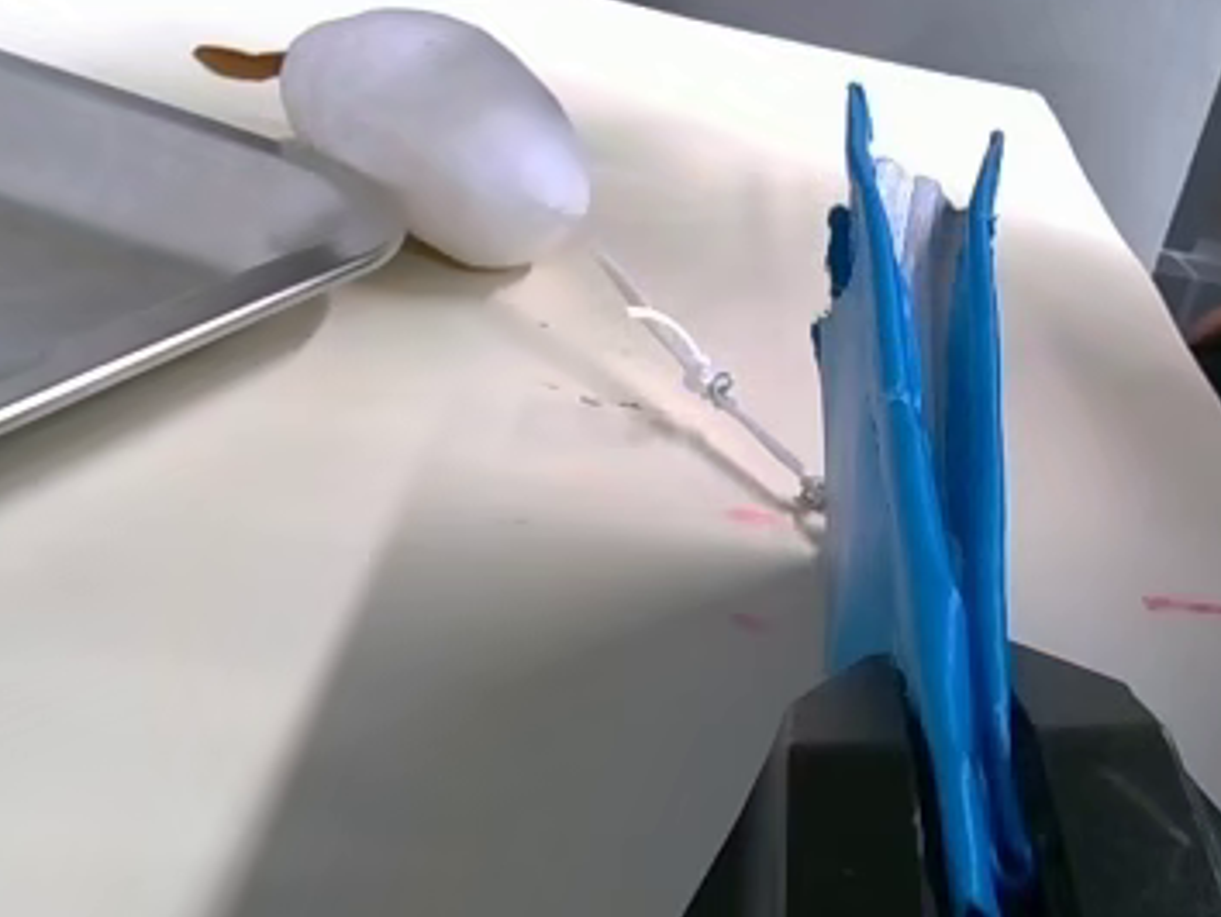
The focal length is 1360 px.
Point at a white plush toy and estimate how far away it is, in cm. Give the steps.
Position in the image: (415, 101)
Opposite edges: (361, 172), (475, 30)
Size in the image = sqrt((475 - 361)**2 + (172 - 30)**2) = 182 px
Physical size ~ 4.4 cm
Depth = focal length * physical size / size in the image = 1360 * 4.4 / 182 = 32.9 cm
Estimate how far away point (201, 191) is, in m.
0.31
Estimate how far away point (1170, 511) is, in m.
0.29
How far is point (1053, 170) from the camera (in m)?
0.53
